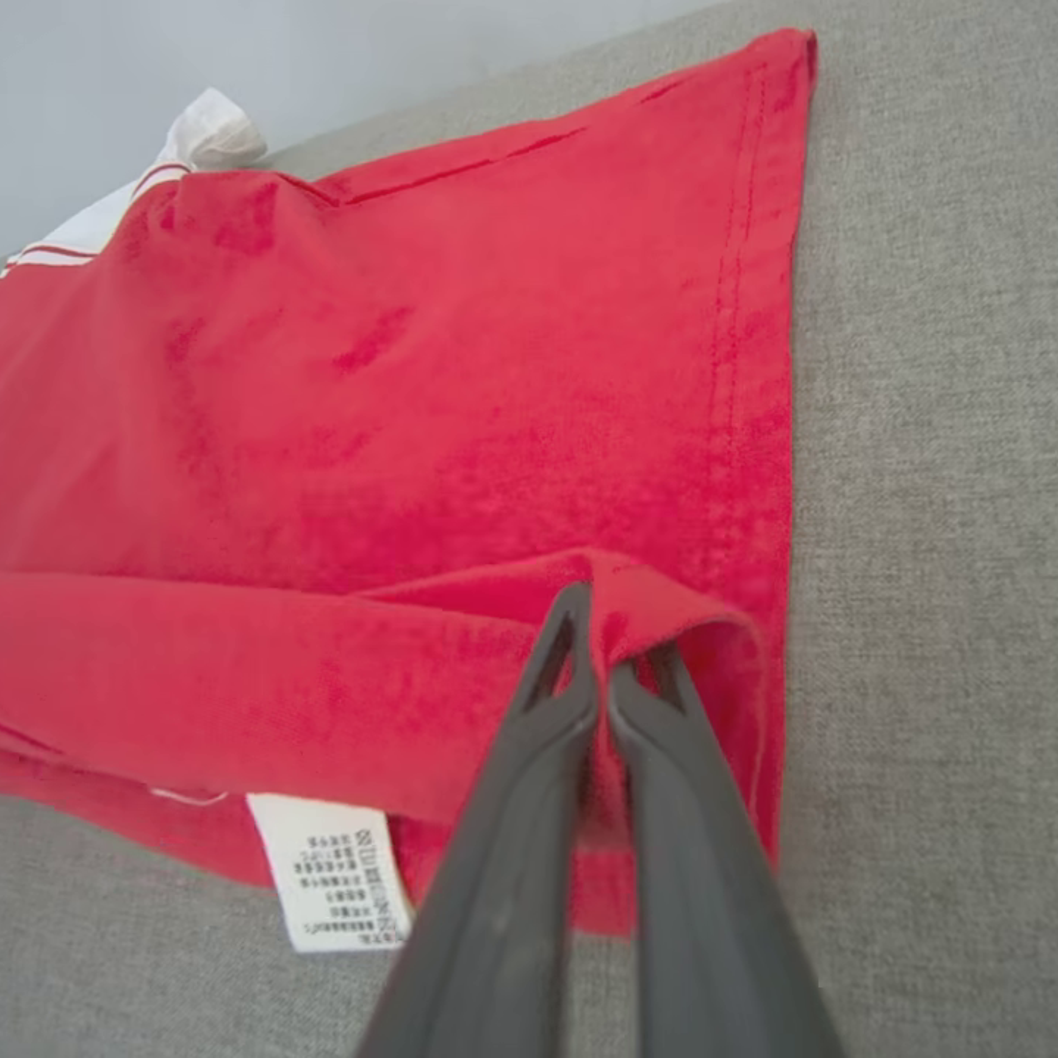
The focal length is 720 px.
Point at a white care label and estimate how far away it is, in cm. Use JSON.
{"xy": [326, 839], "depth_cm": 13.7}
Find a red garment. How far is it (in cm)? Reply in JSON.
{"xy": [391, 398], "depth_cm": 19.2}
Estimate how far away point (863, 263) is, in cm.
16.0
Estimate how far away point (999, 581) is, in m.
0.122
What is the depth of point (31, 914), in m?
0.173
